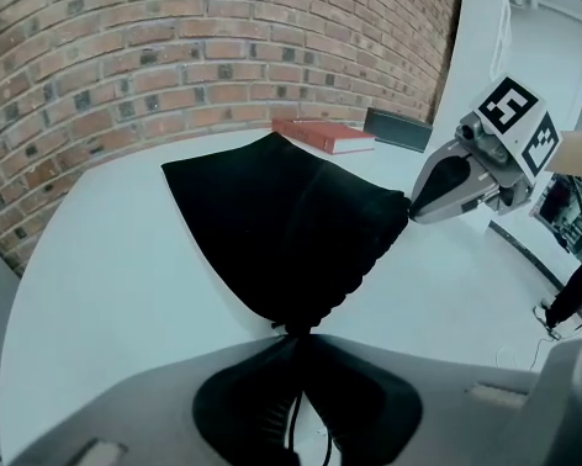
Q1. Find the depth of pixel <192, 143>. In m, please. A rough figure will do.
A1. 0.41 meters

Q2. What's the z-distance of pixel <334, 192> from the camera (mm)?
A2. 230 millimeters

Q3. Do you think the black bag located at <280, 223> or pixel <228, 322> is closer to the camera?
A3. pixel <228, 322>

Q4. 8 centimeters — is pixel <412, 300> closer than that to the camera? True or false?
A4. false

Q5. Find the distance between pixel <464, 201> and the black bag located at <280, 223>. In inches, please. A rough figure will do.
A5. 8 inches

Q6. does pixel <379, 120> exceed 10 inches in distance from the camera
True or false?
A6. true

